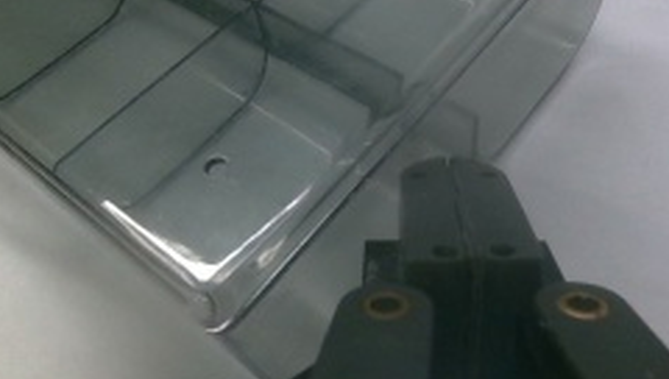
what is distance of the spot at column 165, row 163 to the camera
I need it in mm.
144 mm
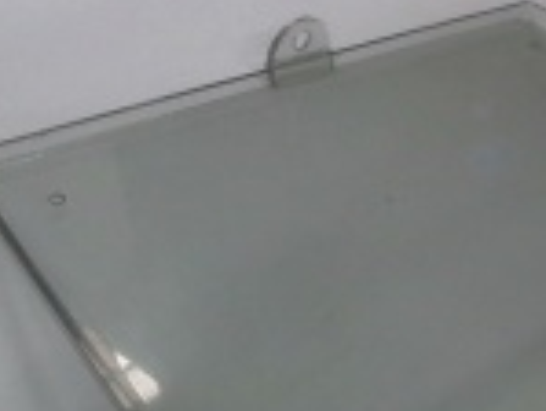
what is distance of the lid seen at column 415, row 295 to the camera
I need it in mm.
180 mm
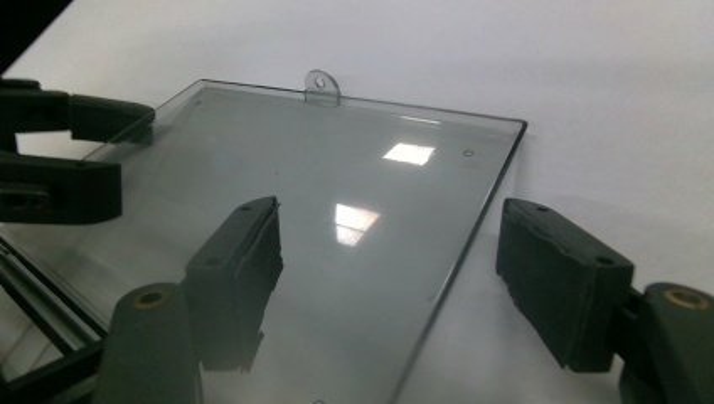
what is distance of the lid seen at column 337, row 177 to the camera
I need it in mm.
149 mm
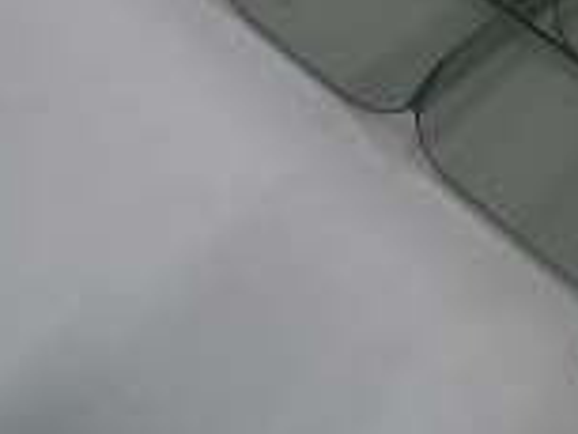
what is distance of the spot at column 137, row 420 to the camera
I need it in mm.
140 mm
